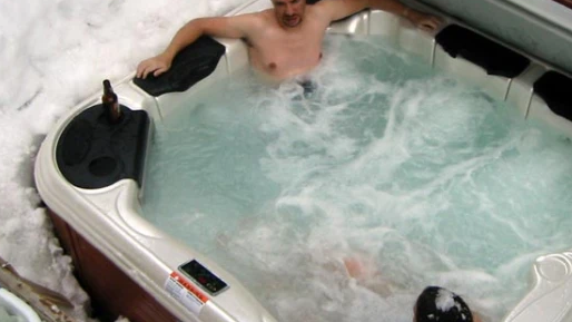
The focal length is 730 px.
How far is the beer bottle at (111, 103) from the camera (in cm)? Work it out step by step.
Edges: (103, 80), (116, 122)
True span ~ 14.0 cm
Span in pixels = sqrt((116 - 103)**2 + (122 - 80)**2) = 44 px
Depth = focal length * true span / span in pixels = 730 * 14.0 / 44 = 232.3 cm
